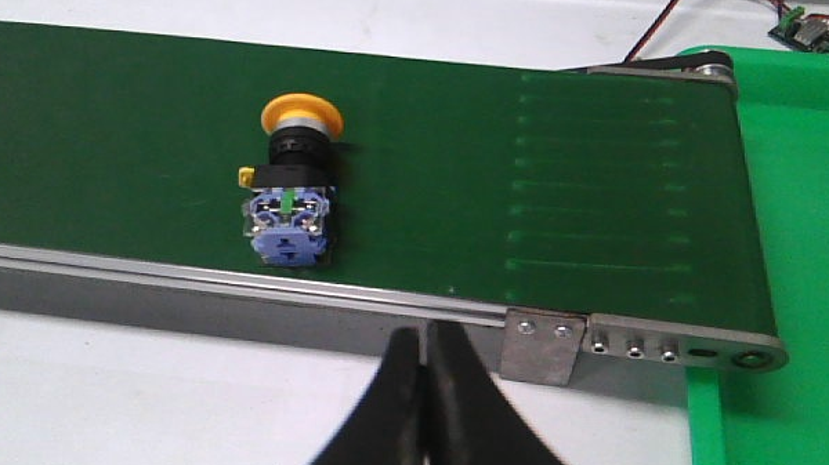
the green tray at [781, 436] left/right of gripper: right
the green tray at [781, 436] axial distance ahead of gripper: 15.9 cm
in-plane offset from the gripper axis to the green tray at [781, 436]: 16.0 cm to the right, 14.4 cm down
